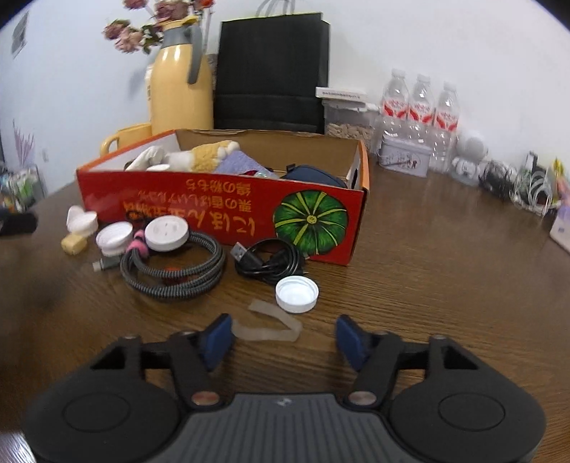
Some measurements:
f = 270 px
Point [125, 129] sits 53.6 centimetres from the camera.
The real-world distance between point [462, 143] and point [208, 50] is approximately 69.0 centimetres.
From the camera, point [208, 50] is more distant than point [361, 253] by 35.5 centimetres.
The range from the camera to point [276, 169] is 43.1 centimetres.
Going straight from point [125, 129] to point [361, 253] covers 61.2 centimetres.
